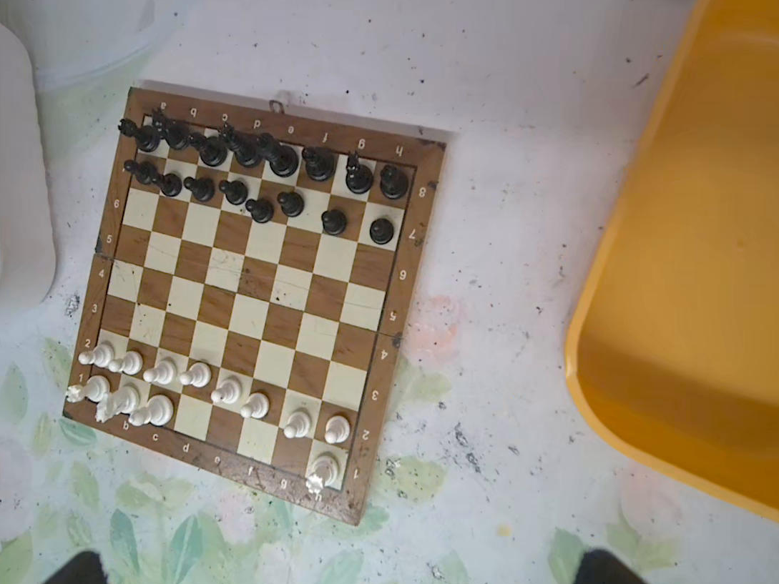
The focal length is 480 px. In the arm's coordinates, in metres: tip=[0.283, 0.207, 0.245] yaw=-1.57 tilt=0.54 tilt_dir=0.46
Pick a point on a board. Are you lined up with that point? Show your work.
Board: at (255, 288)
Going straight down, the gripper lands at: (426, 388)
Gap right in the picture: about -0.116 m
Gap up in the picture: about 0.063 m
Picture right, in the arm's axes = (cos(yaw), sin(yaw)) = (cos(-1.57), sin(-1.57)) = (0.001, -1.000)
Picture up, in the arm's axes = (-sin(yaw), cos(yaw)) = (1.000, 0.001)
Move = gap right * picture right + gap up * picture up = -0.116 * (0.001, -1.000) + 0.063 * (1.000, 0.001) = (0.063, 0.116) m
Goal = tip + move = (0.283, 0.207) + (0.063, 0.116) = (0.346, 0.323) m
Distance to move = sqrt(0.063^2 + 0.116^2) = 0.132 m
Lined up (within 0.02 m)? 0.132 >= 0.02, so no
